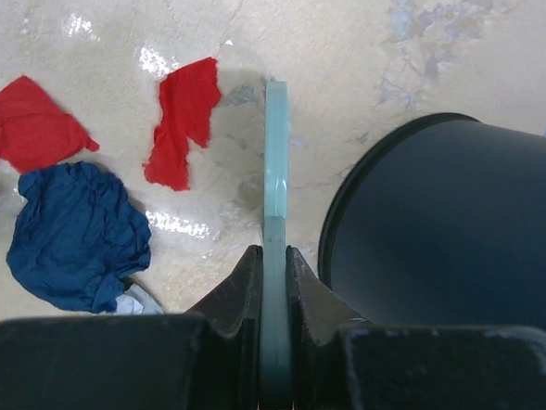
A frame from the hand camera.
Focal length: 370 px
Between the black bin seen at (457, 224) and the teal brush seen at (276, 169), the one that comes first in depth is the teal brush.
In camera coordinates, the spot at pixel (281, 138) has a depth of 14.5cm.
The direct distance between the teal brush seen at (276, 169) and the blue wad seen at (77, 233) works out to 15.7cm.
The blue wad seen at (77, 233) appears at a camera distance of 23.0cm.
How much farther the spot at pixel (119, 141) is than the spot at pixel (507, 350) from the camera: 19.7cm.
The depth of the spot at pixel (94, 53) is 20.8cm.
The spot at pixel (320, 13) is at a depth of 24.9cm.
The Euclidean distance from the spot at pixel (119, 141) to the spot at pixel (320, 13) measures 15.9cm.
